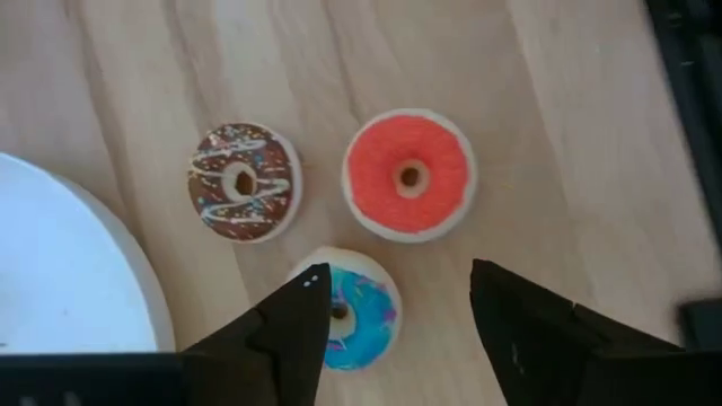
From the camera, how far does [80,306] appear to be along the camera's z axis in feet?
0.55

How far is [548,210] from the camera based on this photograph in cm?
14.4

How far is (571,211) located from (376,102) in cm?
8.9

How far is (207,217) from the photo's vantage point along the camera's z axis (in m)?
0.15

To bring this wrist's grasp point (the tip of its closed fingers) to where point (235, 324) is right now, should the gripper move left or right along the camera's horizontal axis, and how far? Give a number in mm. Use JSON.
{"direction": "left", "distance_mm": 34}

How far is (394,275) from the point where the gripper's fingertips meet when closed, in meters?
0.05

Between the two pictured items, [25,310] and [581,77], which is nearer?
[581,77]

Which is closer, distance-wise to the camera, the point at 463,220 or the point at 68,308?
the point at 463,220

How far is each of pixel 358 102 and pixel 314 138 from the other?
2.4cm

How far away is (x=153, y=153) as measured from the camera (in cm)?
16.7

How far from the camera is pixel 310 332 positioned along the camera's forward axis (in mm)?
80

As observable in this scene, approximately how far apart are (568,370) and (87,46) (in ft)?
0.73

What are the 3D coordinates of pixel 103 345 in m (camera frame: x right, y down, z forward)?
(-0.121, 0.065, 0.167)

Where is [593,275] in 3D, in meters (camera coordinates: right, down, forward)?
(0.090, 0.027, 0.142)

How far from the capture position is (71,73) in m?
0.17

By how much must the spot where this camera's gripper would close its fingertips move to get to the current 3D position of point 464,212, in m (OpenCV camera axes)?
(0.027, -0.017, 0.027)

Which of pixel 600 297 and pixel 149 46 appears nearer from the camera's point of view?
pixel 600 297

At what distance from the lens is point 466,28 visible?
145mm

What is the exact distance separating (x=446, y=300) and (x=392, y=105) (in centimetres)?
8.4

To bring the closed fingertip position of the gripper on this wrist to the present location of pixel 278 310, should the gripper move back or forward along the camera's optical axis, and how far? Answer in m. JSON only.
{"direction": "back", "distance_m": 0.037}

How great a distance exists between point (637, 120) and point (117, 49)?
22.4cm

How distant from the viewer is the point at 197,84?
0.533 ft

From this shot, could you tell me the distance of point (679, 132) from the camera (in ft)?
0.45

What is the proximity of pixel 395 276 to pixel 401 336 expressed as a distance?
0.03 metres

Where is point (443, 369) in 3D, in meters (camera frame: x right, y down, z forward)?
(0.034, 0.069, 0.153)
